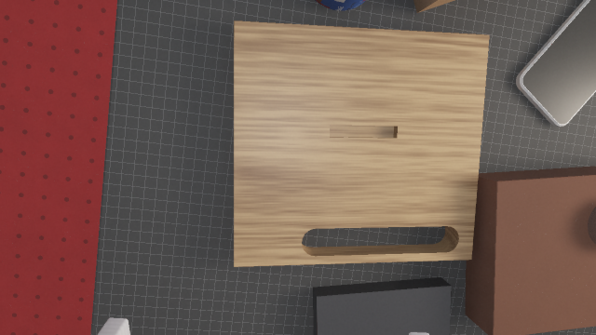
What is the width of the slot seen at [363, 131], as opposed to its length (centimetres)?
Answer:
~1.0 cm
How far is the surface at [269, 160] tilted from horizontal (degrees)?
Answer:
~0 degrees
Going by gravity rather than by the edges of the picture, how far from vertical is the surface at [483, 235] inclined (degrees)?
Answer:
~0 degrees
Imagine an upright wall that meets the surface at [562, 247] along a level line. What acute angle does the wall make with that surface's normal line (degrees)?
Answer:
~0 degrees
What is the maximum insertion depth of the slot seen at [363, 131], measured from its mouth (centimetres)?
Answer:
~0.8 cm
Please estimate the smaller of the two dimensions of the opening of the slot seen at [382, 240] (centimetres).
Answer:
~2.5 cm
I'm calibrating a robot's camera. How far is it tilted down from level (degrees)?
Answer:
~80 degrees
